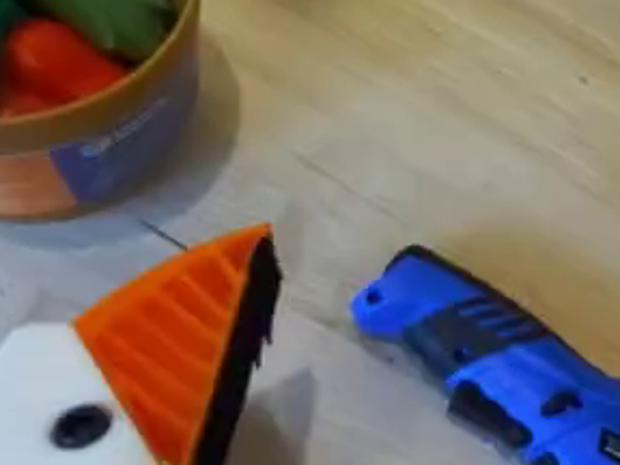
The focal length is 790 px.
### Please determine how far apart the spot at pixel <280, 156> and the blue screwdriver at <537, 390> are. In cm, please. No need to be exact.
~17 cm

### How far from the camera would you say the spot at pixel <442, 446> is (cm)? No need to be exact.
~33 cm

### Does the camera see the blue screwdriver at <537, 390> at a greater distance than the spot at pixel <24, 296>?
No

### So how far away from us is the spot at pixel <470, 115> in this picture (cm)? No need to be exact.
~41 cm

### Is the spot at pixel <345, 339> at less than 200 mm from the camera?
No

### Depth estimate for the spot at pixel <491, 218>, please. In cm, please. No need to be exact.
~39 cm

